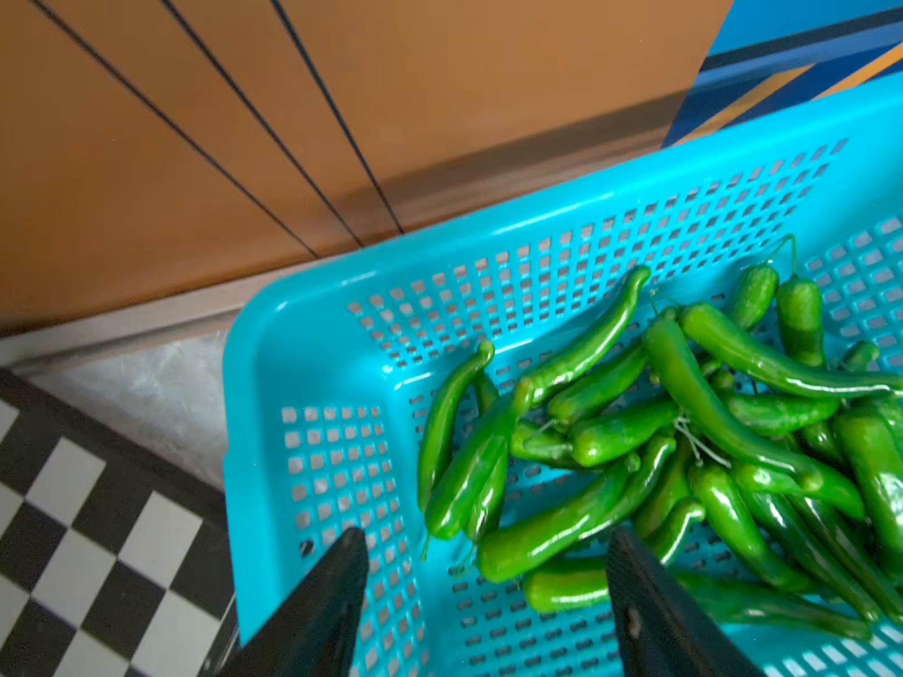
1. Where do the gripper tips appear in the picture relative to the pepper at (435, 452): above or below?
The gripper tips appear below the pepper at (435, 452) in the picture.
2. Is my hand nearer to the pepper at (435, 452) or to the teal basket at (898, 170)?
Of the teal basket and the pepper at (435, 452), the fingertips are closer to the pepper.
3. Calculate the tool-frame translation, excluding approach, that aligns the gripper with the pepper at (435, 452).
Aligning the claw with the pepper at (435, 452) in the gripper's own frame takes 3.3 cm left and 7.4 cm down.
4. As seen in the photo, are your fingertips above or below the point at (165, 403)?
In the photo, the fingertips are below the point at (165, 403).
